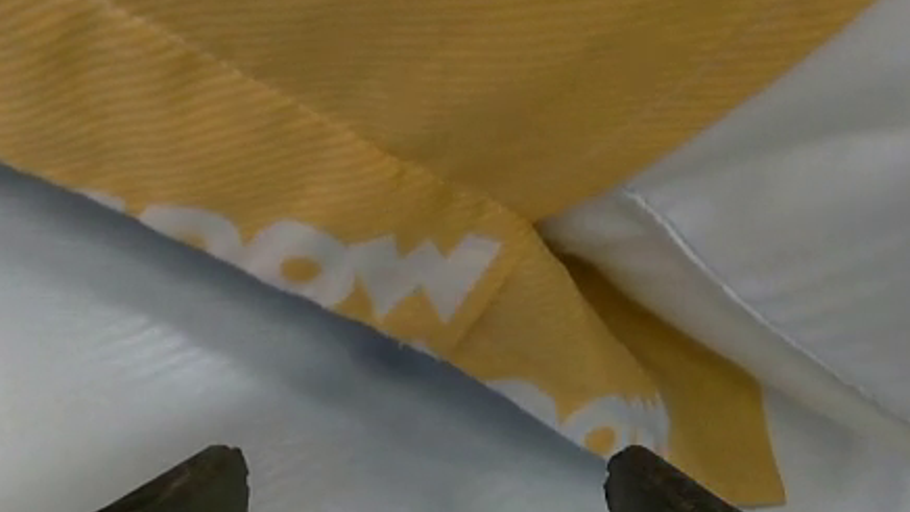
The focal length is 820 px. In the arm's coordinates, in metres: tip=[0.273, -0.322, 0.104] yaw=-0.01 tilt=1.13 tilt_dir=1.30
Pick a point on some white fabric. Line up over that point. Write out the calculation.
White fabric: pixel (7, 354)
Spot straight below the gripper: (305, 480)
Error right in the image ≈ -0.070 m
Error up in the image ≈ 0.027 m
Image right, in the arm's axes = (cos(yaw), sin(yaw)) = (cos(-0.01), sin(-0.01)) = (1.000, -0.010)
Image up, in the arm's axes = (-sin(yaw), cos(yaw)) = (0.010, 1.000)
Move = error right × image right + error up × image up = -0.070 × (1.000, -0.010) + 0.027 × (0.010, 1.000) = (-0.070, 0.028) m
New position = tip + move = (0.273, -0.322) + (-0.070, 0.028) = (0.203, -0.294) m
Distance to move = √((-0.070)² + 0.028²) = 0.075 m
Lined up before moving (within 0.02 m)? 0.075 ≥ 0.02, so no
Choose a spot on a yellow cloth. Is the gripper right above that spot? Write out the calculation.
Yellow cloth: pixel (261, 90)
Spot straight below the gripper: (305, 480)
Error right in the image ≈ -0.032 m
Error up in the image ≈ 0.069 m
Image right, in the arm's axes = (cos(yaw), sin(yaw)) = (cos(-0.01), sin(-0.01)) = (1.000, -0.010)
Image up, in the arm's axes = (-sin(yaw), cos(yaw)) = (0.010, 1.000)
Move = error right × image right + error up × image up = -0.032 × (1.000, -0.010) + 0.069 × (0.010, 1.000) = (-0.031, 0.069) m
New position = tip + move = (0.273, -0.322) + (-0.031, 0.069) = (0.242, -0.253) m
Distance to move = √((-0.031)² + 0.069²) = 0.076 m
Lined up (within 0.02 m)? 0.076 ≥ 0.02, so no
